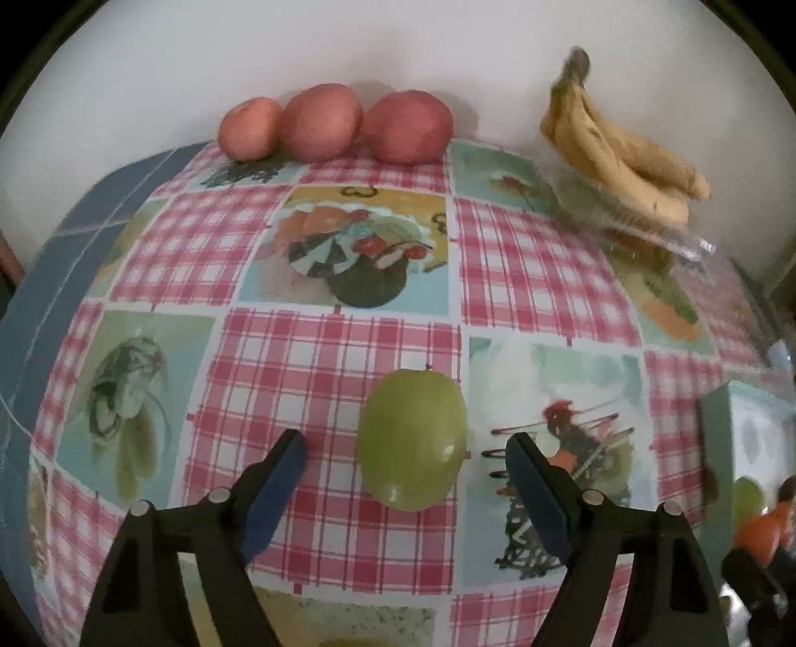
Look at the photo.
Operator: From where the camera stands, is the green fruit or the counter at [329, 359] closer?
Robot: The green fruit.
Operator: To grasp the green fruit, what opening width is needed? No need to be exact.
Robot: 4 cm.
Operator: Could you work out the distance between the green fruit at [412, 441] and the counter? No need to be exact.
Robot: 6 cm.
